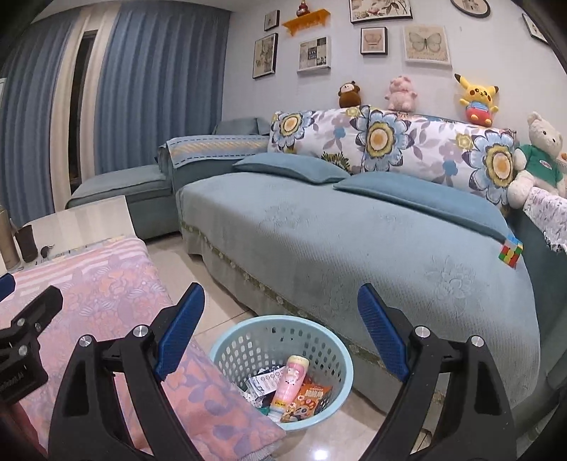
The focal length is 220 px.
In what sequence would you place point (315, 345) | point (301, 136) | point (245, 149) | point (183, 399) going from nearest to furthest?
1. point (183, 399)
2. point (315, 345)
3. point (301, 136)
4. point (245, 149)

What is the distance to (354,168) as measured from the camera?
3.229 ft

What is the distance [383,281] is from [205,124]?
250.5cm

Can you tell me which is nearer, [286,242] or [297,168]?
[286,242]

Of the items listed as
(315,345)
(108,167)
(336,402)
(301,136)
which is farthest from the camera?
(108,167)

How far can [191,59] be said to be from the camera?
1.751 meters

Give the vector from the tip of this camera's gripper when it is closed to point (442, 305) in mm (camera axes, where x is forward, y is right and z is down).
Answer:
(151, 267, 88)

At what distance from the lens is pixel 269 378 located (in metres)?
0.434

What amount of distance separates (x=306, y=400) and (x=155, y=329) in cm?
42.8

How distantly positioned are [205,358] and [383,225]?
489 mm

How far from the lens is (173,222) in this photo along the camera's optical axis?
1317 mm

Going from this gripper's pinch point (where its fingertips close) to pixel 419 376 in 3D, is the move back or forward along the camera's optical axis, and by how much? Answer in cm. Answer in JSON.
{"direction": "back", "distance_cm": 8.0}

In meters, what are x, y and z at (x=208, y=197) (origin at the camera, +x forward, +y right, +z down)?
(0.823, -0.293, -0.132)

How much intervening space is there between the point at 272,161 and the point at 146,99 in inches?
71.00

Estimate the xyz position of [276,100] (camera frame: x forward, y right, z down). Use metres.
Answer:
(1.618, -0.053, -1.105)

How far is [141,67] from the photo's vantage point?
55.84 inches

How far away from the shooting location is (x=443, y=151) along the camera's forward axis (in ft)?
2.109

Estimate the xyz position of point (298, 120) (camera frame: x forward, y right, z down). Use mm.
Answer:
(1157, 91, -641)

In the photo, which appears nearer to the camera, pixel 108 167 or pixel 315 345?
pixel 315 345

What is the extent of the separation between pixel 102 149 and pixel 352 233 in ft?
7.741

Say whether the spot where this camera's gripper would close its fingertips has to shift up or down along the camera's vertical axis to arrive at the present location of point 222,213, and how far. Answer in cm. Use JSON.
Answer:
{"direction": "up", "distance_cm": 9.6}

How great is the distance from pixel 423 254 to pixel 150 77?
2643 mm

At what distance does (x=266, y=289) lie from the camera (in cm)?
63.8

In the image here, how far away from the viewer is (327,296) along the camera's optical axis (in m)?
0.468

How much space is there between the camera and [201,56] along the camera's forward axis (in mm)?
1810

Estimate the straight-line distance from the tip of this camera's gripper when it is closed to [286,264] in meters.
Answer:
0.412

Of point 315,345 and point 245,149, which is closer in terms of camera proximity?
point 315,345
